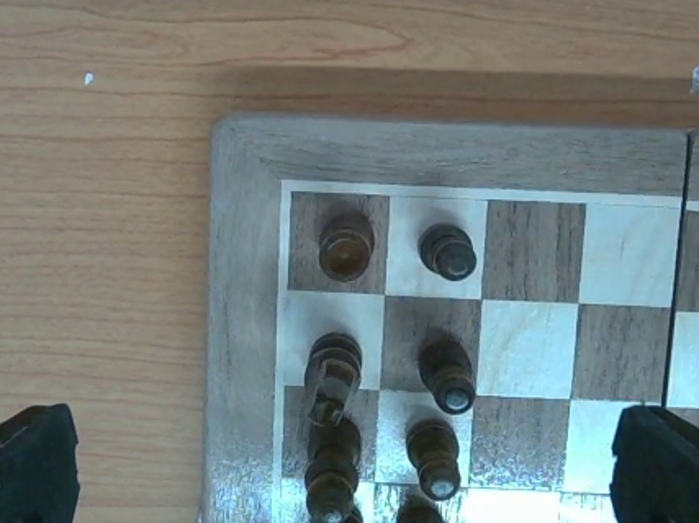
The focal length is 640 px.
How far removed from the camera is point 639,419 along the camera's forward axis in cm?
8.7

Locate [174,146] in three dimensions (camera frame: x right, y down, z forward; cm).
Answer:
(-6.0, -3.9, 21.5)

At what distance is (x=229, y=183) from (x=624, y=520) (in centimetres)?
14.8

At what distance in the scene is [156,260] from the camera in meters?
0.223

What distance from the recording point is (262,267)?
0.648 ft

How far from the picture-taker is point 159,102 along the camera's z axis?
21.3cm

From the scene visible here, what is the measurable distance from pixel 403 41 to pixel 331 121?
43 millimetres

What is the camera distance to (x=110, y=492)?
0.261ft

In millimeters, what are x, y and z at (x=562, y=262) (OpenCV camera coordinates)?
(64, 0, 195)

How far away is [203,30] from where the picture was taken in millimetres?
208

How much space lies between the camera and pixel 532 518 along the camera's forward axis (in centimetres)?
21.1

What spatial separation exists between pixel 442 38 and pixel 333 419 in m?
0.126

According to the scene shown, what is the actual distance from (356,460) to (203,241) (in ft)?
0.290

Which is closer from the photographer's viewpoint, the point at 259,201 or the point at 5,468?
the point at 5,468

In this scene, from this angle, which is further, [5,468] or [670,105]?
[670,105]

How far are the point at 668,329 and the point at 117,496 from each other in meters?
0.173

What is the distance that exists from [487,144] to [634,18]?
72 millimetres

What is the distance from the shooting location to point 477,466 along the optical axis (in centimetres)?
20.8

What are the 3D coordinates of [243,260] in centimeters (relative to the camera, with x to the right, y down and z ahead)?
(-3.3, 0.0, 19.7)

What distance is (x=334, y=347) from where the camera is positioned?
0.646 ft
